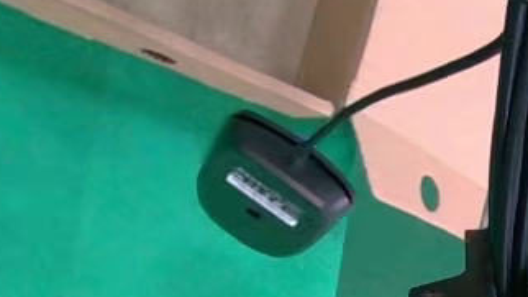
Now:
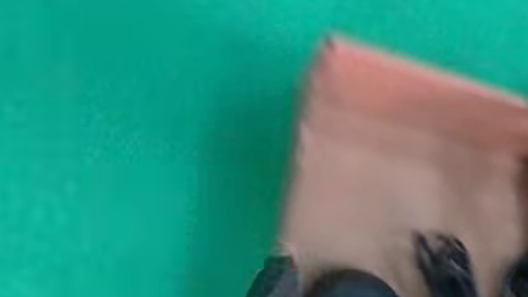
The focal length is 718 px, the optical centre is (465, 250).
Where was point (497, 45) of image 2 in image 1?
out of view
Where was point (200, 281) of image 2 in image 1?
out of view
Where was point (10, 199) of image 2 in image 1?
out of view
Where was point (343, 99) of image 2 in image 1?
out of view
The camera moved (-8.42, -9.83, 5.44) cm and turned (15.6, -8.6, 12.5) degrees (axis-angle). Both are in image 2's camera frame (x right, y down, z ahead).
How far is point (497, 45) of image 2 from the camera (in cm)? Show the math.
Match in image 1: out of view, so can't triangulate
Depth by eye ≈ 46.7 cm
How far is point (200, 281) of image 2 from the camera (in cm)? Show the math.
Match in image 1: out of view, so can't triangulate
Depth by eye ≈ 33.4 cm
